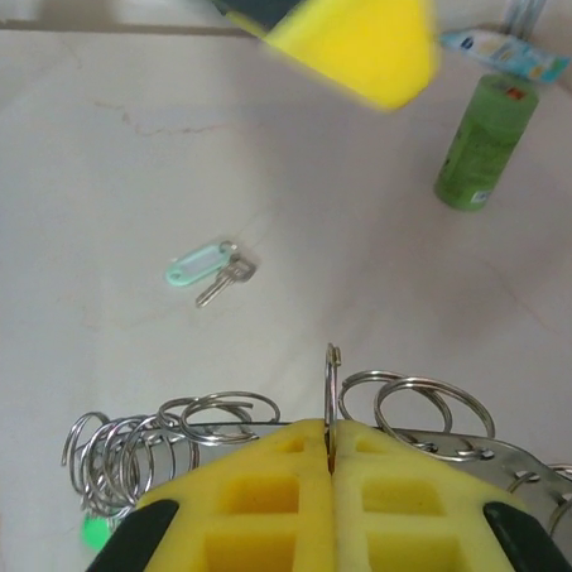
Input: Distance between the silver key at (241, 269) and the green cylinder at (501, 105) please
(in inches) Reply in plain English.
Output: Just about 9.1 in.
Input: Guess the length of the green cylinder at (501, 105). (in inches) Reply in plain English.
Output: Somewhere around 4.5 in.
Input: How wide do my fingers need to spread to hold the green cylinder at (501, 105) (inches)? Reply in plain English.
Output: Looks like 1.9 in.
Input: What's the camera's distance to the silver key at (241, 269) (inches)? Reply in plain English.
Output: The depth is 14.0 in.
